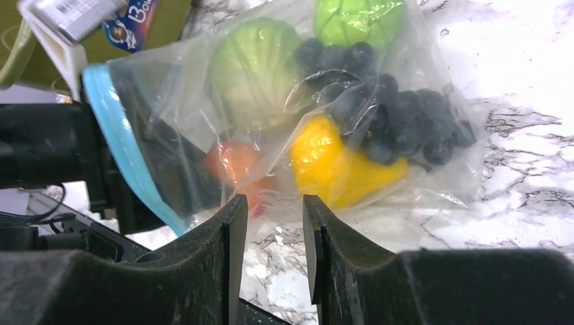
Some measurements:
Horizontally, the yellow pear at <332, 166> is offset from the gripper to the right.
Horizontally, the zip-top bag at <304, 114> is offset from the gripper to the right.
The approach-axis offset between the TCP and the yellow pear at <332, 166> is 4.5 cm.
